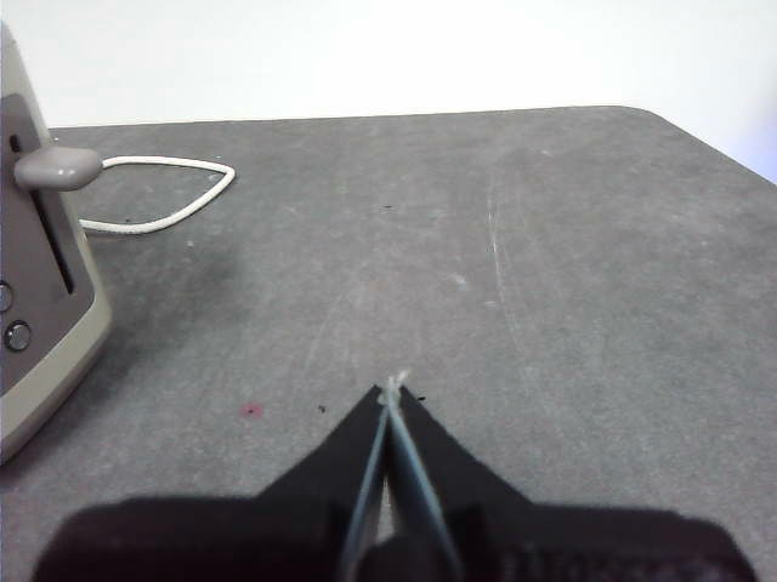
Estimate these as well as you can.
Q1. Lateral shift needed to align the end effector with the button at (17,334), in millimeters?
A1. The lateral move that lines the hand up with the button at (17,334) is 165 millimeters to the left.

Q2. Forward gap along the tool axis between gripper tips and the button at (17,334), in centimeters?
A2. Along where the gripper points, the separation between its tips and the button at (17,334) is 10.1 centimeters.

